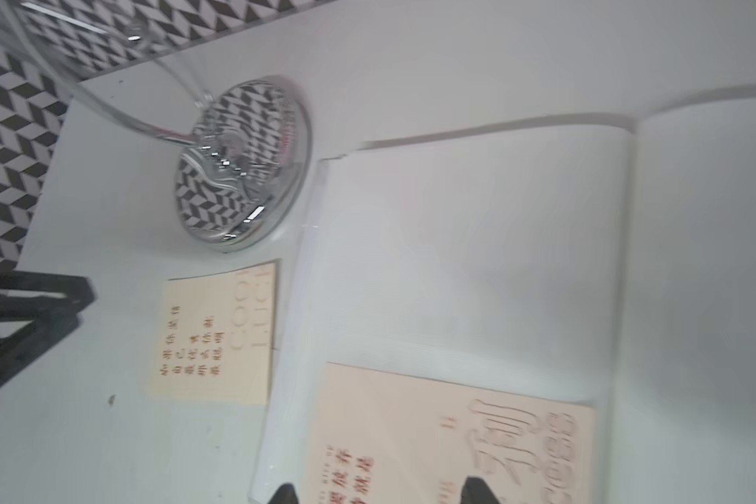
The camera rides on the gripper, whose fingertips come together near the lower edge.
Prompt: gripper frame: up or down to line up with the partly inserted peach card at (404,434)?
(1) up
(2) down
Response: 2

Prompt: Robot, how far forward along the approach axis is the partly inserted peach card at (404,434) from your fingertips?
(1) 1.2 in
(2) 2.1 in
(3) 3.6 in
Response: 3

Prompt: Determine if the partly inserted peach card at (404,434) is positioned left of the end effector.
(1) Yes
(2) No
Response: 2

